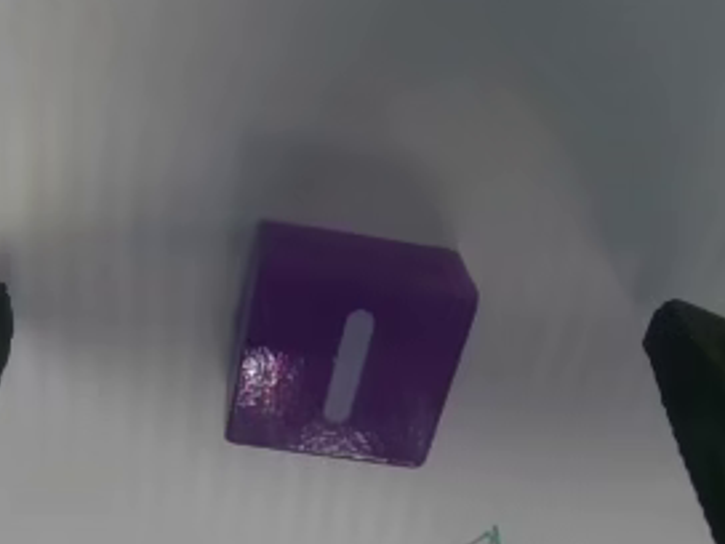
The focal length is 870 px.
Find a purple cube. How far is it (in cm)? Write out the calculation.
Location: (358, 300)
Edge pixels: (238, 330), (457, 361)
Size in pixels = √((457 − 238)² + (361 − 330)²) = 221 px
Actual size ≈ 3.0 cm
Distance from the camera = focal length × actual size / size in pixels = 870 × 3.0 / 221 = 11.8 cm
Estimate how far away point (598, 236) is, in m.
0.13
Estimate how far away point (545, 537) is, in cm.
15.5
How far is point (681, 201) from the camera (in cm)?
12.4
